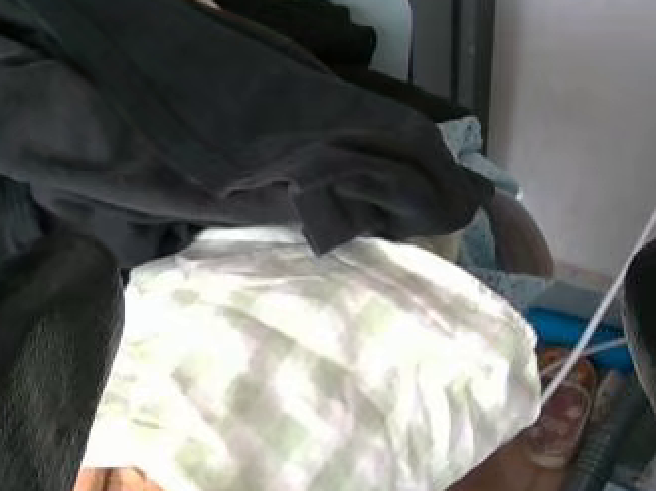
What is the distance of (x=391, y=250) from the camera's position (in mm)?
343

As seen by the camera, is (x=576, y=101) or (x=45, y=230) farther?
(x=576, y=101)

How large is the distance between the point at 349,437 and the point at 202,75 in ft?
0.51

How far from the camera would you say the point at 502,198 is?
1.398 feet

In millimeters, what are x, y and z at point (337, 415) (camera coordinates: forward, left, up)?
(312, -3, -64)

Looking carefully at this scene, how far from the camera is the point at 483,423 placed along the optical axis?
1.085ft

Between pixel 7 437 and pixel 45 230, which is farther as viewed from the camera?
pixel 45 230

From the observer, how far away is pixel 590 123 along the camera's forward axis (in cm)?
86.8

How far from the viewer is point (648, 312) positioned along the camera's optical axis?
98 mm

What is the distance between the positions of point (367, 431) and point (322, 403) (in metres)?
0.02

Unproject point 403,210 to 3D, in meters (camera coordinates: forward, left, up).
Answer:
(0.337, -0.031, 0.014)

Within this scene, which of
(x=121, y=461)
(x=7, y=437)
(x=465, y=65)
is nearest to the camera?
(x=7, y=437)

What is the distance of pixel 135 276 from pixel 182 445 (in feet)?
0.24

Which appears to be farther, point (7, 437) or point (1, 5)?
point (1, 5)

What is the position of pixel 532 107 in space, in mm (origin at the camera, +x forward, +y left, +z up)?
(880, -219, 148)

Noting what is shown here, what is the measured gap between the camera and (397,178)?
33.5cm

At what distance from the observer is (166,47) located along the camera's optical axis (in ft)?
1.11

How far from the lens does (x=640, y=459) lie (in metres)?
0.88

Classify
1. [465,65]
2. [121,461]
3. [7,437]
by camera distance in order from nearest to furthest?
[7,437], [121,461], [465,65]

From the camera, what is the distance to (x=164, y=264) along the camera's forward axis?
331mm

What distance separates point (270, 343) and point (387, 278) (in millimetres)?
57

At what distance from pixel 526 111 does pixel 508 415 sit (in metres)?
0.61
